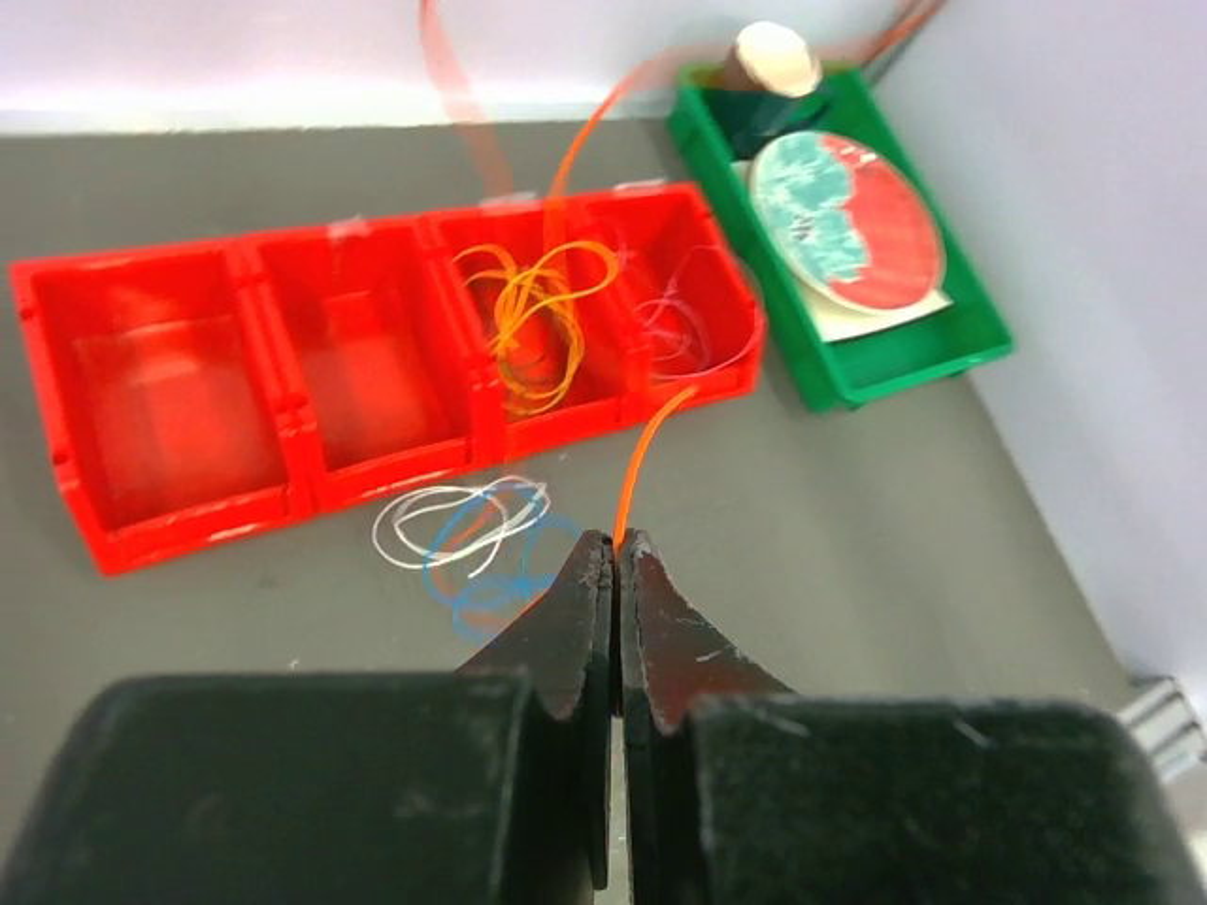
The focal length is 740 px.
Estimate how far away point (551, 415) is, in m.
0.538
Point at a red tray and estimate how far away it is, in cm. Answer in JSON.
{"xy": [240, 385], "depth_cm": 51.0}
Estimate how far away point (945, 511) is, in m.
0.704
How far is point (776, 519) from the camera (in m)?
0.632
